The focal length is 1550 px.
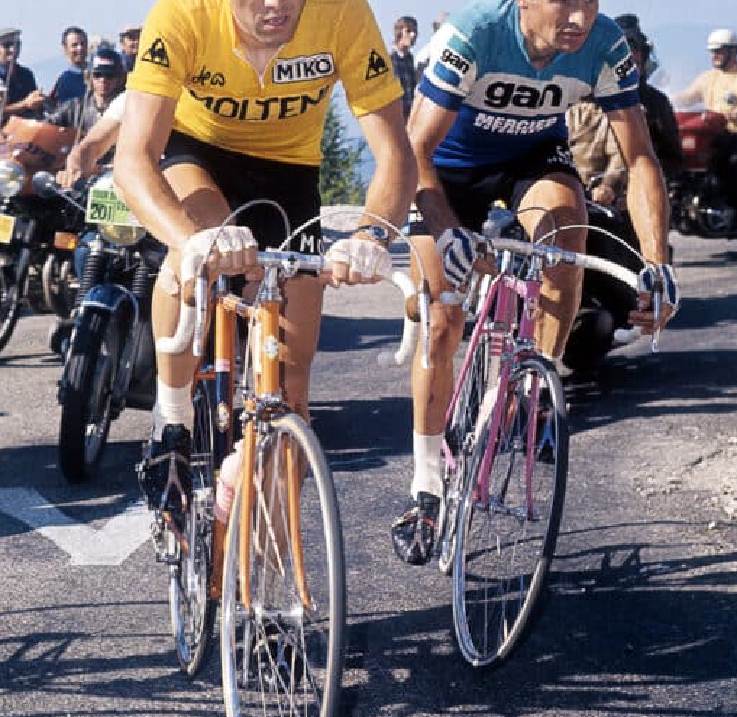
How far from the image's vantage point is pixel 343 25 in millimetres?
4770

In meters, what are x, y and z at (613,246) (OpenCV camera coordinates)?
(1.52, -0.70, 9.77)

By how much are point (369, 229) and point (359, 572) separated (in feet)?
6.87

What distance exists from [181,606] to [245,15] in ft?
5.94

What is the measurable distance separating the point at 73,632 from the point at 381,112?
2.01 meters

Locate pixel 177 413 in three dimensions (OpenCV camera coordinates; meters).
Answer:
(-0.59, 0.17, 4.75)

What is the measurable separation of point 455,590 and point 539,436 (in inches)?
24.3

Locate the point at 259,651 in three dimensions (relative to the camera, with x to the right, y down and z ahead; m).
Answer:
(-0.28, 0.74, 3.98)

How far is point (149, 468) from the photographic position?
15.4 ft

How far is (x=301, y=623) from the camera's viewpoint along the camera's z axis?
12.6 ft

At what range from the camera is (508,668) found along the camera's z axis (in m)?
4.91

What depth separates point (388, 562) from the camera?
6.01m

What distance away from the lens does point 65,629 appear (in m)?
5.25

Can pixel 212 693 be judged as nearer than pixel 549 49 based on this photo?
Yes

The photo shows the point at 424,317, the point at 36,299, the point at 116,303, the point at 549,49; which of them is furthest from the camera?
the point at 36,299

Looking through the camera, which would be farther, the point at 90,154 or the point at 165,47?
the point at 90,154

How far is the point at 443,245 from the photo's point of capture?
4.73 metres

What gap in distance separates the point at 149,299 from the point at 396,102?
330 centimetres

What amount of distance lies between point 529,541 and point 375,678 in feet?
2.20

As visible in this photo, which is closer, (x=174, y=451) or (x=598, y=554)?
(x=174, y=451)

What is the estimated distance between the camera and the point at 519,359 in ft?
16.7

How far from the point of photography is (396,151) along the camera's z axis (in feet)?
15.7

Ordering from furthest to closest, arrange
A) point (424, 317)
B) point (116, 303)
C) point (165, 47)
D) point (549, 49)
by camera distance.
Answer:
point (116, 303) → point (549, 49) → point (165, 47) → point (424, 317)
